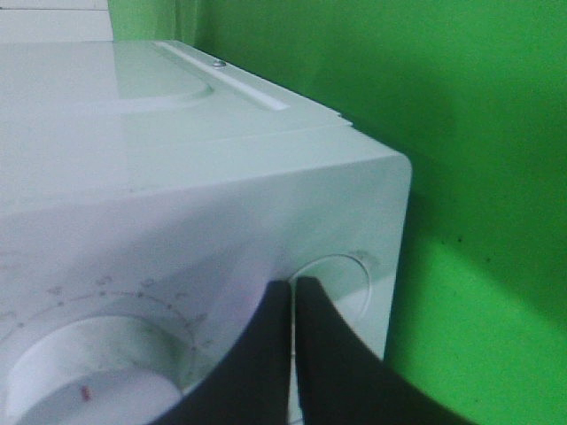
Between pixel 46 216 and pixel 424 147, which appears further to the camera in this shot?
pixel 424 147

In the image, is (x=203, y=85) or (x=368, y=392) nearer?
(x=368, y=392)

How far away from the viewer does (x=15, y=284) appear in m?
0.088

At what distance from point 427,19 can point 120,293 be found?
11.6 cm

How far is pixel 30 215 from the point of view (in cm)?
8.5

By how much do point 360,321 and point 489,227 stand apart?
0.047 m

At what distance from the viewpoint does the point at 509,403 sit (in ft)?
0.406

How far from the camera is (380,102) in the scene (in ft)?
0.512

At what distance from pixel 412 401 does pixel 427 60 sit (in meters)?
0.105

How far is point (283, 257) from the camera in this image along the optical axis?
0.115m

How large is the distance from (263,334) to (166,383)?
0.090 feet

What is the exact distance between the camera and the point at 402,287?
0.157 metres

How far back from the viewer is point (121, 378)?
0.296 feet

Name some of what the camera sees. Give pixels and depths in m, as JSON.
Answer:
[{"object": "round button", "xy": [341, 270], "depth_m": 0.125}]

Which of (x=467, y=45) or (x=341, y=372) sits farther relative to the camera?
(x=467, y=45)

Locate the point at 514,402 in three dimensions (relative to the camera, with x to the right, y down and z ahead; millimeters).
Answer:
(63, 57, 123)

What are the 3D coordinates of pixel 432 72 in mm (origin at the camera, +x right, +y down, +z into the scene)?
(46, -38, 137)

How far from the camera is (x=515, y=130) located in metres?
0.113
